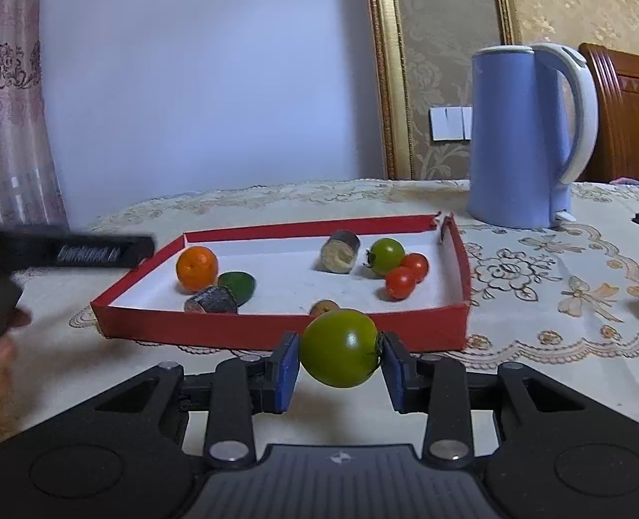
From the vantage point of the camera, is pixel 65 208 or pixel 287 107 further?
pixel 65 208

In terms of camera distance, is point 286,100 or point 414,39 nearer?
point 414,39

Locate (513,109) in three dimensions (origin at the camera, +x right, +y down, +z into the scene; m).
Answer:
(0.233, -0.182, 0.384)

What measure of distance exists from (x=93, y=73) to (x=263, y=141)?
713 mm

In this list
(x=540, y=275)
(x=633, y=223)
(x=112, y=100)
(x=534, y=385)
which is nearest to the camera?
(x=534, y=385)

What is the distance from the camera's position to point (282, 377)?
101mm

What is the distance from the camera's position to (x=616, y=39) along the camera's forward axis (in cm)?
76.4

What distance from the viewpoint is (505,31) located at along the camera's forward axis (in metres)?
0.796

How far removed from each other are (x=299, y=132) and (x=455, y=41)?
523mm

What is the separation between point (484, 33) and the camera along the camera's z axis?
814 mm

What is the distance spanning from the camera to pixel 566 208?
0.408 metres

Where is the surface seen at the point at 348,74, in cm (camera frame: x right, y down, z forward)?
(7.8, -53.7, 99.3)

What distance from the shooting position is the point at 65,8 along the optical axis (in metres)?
0.942

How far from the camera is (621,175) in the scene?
81.8 cm

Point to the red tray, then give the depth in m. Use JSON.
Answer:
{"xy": [263, 325], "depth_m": 0.254}

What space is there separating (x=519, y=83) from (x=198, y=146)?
986mm

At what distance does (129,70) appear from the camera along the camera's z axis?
40.74 inches

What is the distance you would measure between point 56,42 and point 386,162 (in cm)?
133.8
